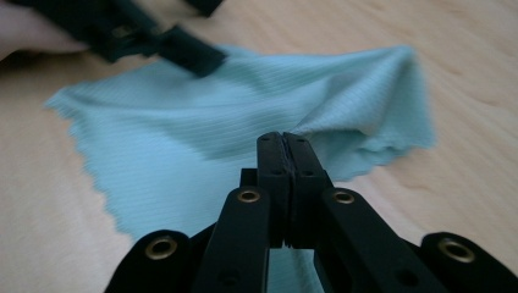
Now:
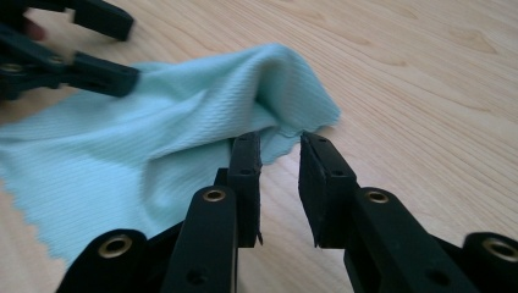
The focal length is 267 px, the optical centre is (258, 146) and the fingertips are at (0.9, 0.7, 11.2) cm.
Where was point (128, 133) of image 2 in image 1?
[212, 120]
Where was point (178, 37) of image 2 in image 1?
[264, 24]
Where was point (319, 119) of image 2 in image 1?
[413, 137]
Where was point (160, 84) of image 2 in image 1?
[246, 74]
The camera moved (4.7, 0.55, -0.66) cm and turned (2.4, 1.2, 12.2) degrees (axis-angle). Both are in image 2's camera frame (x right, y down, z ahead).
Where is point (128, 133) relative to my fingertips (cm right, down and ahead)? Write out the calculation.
Same point in image 1: (212, 120)
Lens distortion: small
With the camera's turn undone = (212, 120) rotated by (-2.4, -1.2, -12.2) degrees = (203, 142)
Shift in x = 203 - 128 = 75 px
Pixels from centre = 203 - 258 = -55 px
Depth = (focal length * move right - pixels from centre * move ahead) / shift = (267 * 4.7 - (-55) * (-0.66)) / 75 = (1254.9 - 36.3) / 75 = 1218.6 / 75 = 16.2 cm
Right of the camera = (x - centre x) * depth / focal length = (128 - 258) * 16.2 / 267 = -7.9 cm
Down from the camera = (y - centre y) * depth / focal length = (133 - 146) * 16.2 / 267 = -0.8 cm
Offset = (right, down, depth) - fingertips = (-7.9, -0.8, 16.2) - (0.9, 0.7, 11.2) = (-8.8, -1.5, 5.0) cm
If I closed now, would that point be between the fingertips? no
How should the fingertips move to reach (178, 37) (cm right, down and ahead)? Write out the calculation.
Same point in image 1: (264, 24)
Lens distortion: small
With the camera's turn undone = (264, 24) rotated by (-2.4, -1.2, -12.2) degrees = (234, 39)
Shift in x = 234 - 178 = 56 px
Pixels from centre = 234 - 258 = -24 px
Depth = (focal length * move right - pixels from centre * move ahead) / shift = (267 * 4.7 - (-24) * (-0.66)) / 56 = (1254.9 - 15.84) / 56 = 1239.06 / 56 = 22.1 cm
Right of the camera = (x - centre x) * depth / focal length = (178 - 258) * 22.1 / 267 = -6.6 cm
Down from the camera = (y - centre y) * depth / focal length = (37 - 146) * 22.1 / 267 = -9.0 cm
Offset = (right, down, depth) - fingertips = (-6.6, -9.0, 22.1) - (0.9, 0.7, 11.2) = (-7.5, -9.7, 10.9) cm
If I closed now, would that point be between the fingertips? no
